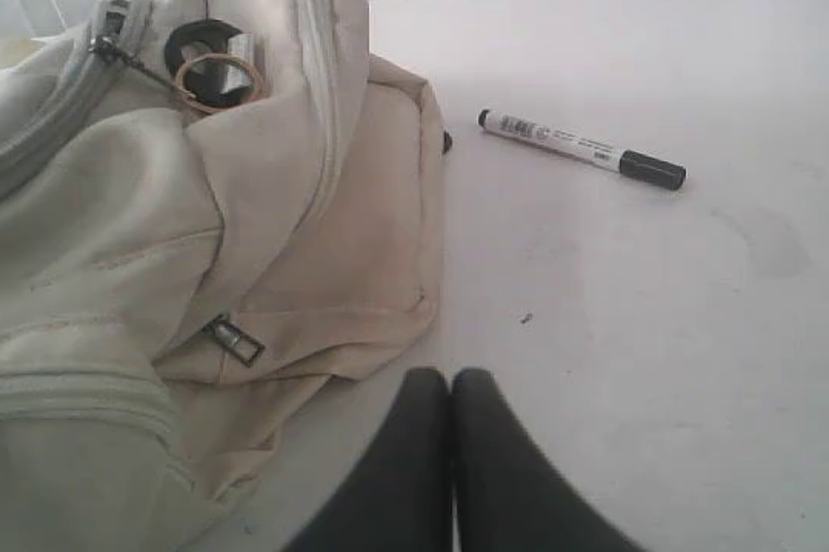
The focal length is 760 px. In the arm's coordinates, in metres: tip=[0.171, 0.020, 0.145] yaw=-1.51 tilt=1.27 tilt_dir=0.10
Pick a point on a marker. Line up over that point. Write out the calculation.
Marker: pixel (580, 148)
Where the gripper would land: below the picture
Offset right in the picture ≈ 0.070 m
Offset up in the picture ≈ 0.304 m
Picture right, in the arm's axes = (cos(yaw), sin(yaw)) = (cos(-1.51), sin(-1.51)) = (0.061, -0.998)
Picture up, in the arm's axes = (-sin(yaw), cos(yaw)) = (0.998, 0.061)
Move = offset right × picture right + offset up × picture up = 0.070 × (0.061, -0.998) + 0.304 × (0.998, 0.061) = (0.308, -0.051) m
Goal = tip + move = (0.171, 0.020) + (0.308, -0.051) = (0.479, -0.031) m
Length of the move = √(0.308² + (-0.051)²) = 0.312 m
Already lined up (within 0.02 m)? 0.312 ≥ 0.02, so no
